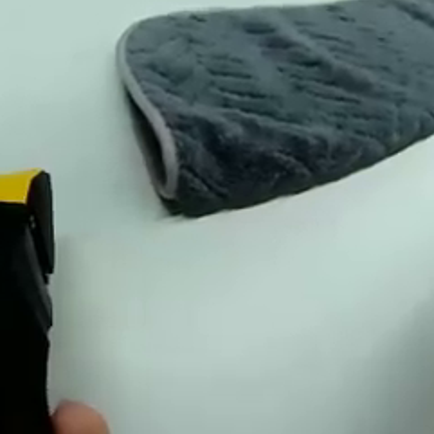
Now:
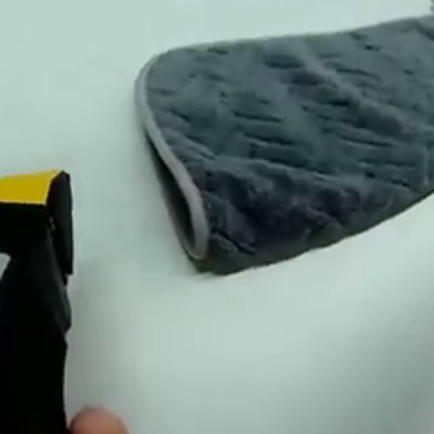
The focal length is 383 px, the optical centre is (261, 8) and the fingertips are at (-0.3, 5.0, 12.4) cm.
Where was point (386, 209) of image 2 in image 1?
[356, 159]
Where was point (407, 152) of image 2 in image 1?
[376, 107]
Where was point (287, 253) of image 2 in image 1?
[258, 197]
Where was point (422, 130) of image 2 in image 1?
[392, 90]
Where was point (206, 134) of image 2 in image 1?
[181, 88]
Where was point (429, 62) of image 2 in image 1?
[403, 32]
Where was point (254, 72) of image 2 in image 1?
[230, 37]
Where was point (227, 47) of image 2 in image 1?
[206, 16]
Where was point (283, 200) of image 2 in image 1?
[252, 144]
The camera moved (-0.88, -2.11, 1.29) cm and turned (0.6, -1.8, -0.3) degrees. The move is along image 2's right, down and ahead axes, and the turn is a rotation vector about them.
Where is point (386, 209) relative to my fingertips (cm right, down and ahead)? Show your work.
Match in image 1: (356, 159)
Lens distortion: too large to triangulate
Depth by eye: about 16.2 cm
Right of the camera: about 6.1 cm
Down from the camera: about 9.9 cm
From the fingertips = (right, down, depth) - fingertips = (6.1, 9.9, 16.2) - (-0.3, 5.0, 12.4) = (6.4, 4.9, 3.8) cm
Between the fingers? no
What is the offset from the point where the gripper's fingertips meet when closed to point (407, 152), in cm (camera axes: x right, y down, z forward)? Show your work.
Match in image 1: (376, 107)
Lens distortion: too large to triangulate
Depth by eye: about 19.9 cm
Right of the camera: about 8.5 cm
Down from the camera: about 8.3 cm
From the fingertips = (right, down, depth) - fingertips = (8.5, 8.3, 19.9) - (-0.3, 5.0, 12.4) = (8.8, 3.3, 7.5) cm
Between the fingers? no
